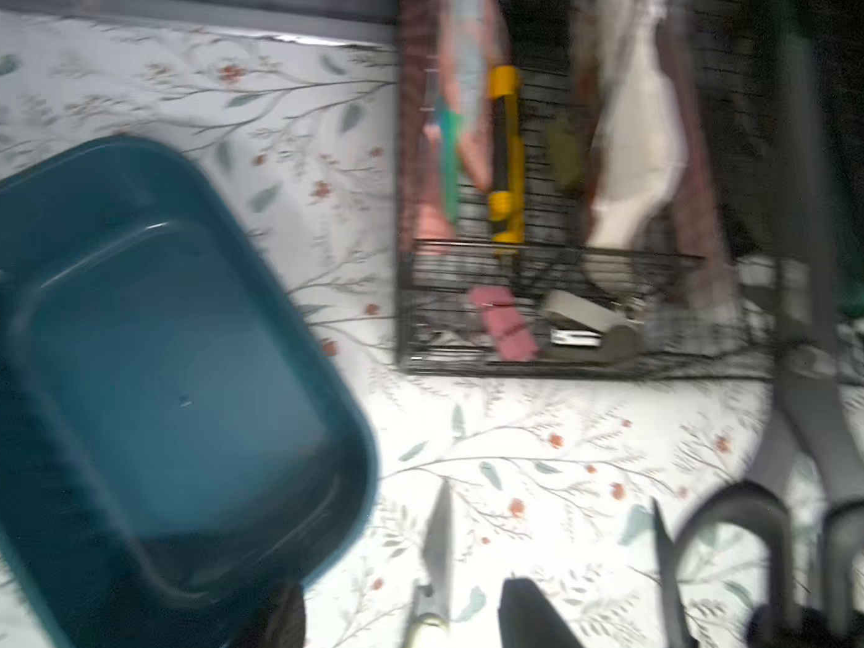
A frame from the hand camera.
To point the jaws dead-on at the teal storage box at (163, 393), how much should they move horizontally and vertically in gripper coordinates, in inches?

Left by 5.8 inches, down by 1.8 inches

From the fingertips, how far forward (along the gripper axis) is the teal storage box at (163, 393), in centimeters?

16.5 centimeters

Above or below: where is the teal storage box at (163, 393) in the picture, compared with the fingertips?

Above

